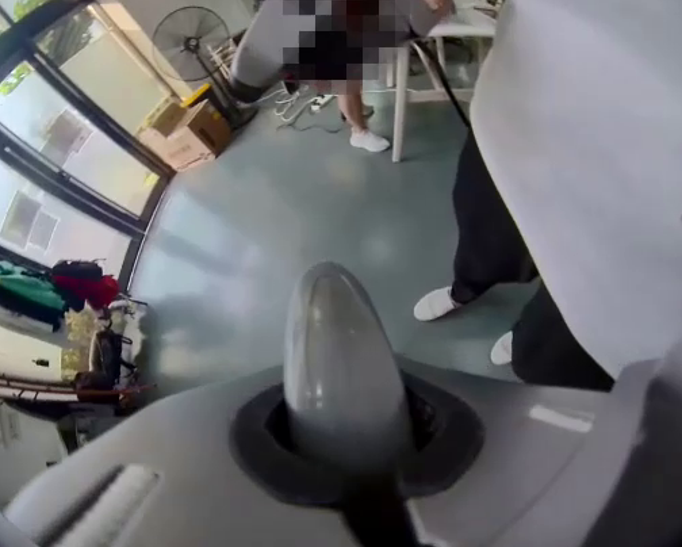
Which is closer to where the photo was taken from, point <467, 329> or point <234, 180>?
Pretty sure it's point <467, 329>.

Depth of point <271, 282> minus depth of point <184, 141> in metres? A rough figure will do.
I'd say -0.3 m.

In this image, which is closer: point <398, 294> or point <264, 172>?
I'd say point <398, 294>.

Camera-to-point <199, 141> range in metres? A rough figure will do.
1.5 m or so.

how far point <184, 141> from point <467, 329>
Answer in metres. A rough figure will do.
About 2.7 m.

